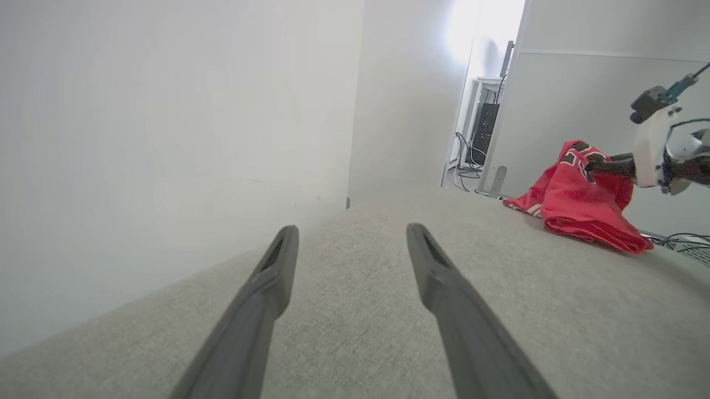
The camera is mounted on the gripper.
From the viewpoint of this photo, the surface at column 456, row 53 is 106 cm away.
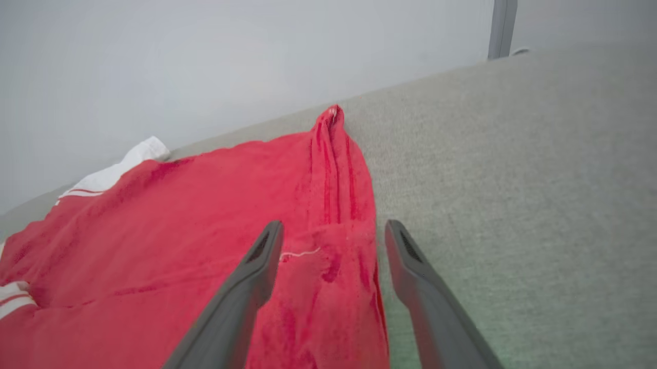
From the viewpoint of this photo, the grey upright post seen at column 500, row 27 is 41 cm away.
